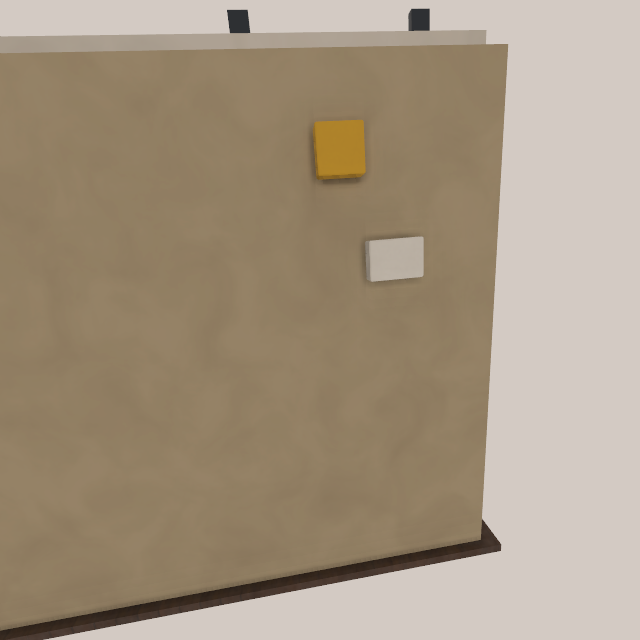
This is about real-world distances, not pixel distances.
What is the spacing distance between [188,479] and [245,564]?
638 millimetres

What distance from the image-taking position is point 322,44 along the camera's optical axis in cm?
119.4

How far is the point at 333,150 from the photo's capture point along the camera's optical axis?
122.0cm

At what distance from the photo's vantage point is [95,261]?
1.271 m

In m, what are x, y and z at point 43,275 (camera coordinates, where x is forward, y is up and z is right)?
(1.260, 0.184, -1.144)

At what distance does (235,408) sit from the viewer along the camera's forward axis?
4.905 ft

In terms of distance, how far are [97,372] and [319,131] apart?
55.64 inches

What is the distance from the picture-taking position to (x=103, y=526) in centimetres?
155.4

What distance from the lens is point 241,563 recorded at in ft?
5.610

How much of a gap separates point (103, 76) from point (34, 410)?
1.426 metres

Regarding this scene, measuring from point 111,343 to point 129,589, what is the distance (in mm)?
1402

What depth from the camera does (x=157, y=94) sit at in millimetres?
1166

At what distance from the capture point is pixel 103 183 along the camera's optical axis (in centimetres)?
121.1

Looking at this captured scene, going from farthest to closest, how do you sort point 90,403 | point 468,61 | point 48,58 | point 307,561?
point 307,561 → point 90,403 → point 468,61 → point 48,58

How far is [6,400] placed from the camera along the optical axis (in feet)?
4.446

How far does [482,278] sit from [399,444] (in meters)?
0.968

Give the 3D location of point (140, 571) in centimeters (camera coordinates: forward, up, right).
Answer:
(164.2, -135.6, -96.8)

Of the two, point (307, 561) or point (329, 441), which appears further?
point (307, 561)

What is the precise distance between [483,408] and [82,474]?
6.808 ft

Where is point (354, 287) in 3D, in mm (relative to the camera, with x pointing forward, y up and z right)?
(1429, 153, 162)

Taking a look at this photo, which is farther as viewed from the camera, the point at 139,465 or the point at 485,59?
the point at 139,465

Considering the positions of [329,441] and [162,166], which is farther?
[329,441]

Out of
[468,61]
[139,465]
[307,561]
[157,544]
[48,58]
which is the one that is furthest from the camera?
[307,561]
